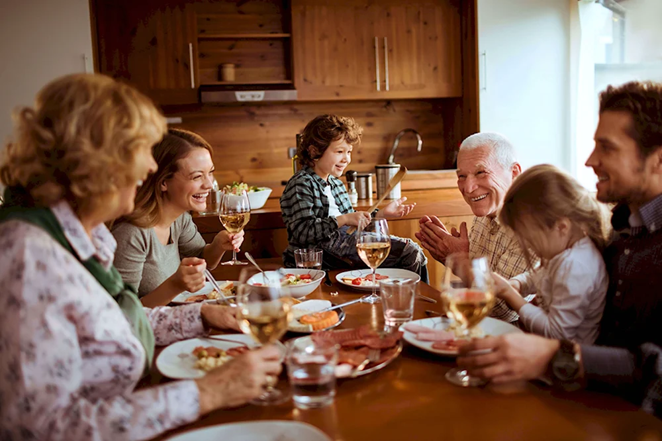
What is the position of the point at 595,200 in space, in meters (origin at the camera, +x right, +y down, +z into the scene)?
(0.62, -0.05, 1.37)

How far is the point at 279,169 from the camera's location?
4.98 meters

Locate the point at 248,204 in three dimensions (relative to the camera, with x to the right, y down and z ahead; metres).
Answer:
(-0.30, -0.06, 2.15)

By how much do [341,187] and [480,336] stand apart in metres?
2.32

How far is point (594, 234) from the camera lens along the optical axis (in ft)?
4.45

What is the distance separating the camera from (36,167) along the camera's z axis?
918 millimetres

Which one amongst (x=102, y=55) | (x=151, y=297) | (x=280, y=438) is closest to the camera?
(x=280, y=438)

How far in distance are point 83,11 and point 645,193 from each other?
4026 mm

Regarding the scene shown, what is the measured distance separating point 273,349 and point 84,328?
30 cm

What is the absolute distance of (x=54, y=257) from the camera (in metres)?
0.88

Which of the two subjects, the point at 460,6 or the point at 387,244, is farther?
the point at 460,6

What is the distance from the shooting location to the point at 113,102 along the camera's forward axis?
938 mm

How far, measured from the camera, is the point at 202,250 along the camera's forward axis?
2320mm

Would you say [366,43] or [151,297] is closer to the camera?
[151,297]

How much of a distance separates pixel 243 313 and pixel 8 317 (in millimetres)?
368

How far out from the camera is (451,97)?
4941mm

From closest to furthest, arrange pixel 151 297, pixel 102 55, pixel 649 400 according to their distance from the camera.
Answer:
pixel 649 400, pixel 151 297, pixel 102 55

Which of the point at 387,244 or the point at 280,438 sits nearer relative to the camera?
the point at 280,438

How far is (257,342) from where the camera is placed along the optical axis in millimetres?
1114

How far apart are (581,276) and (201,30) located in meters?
4.09

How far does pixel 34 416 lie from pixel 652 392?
3.23 ft

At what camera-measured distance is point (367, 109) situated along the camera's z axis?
202 inches

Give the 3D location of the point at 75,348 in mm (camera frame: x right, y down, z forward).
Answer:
(-373, 187, 854)
